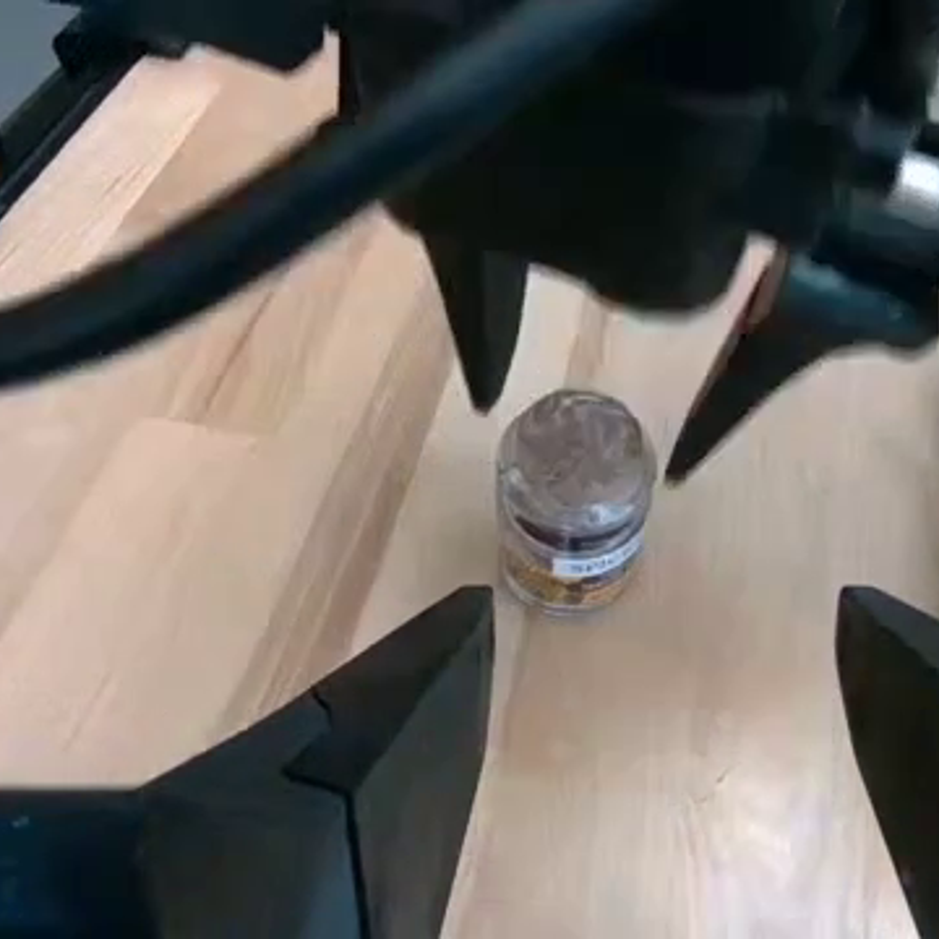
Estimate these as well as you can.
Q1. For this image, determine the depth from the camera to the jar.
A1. 201 millimetres

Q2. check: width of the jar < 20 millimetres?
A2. no

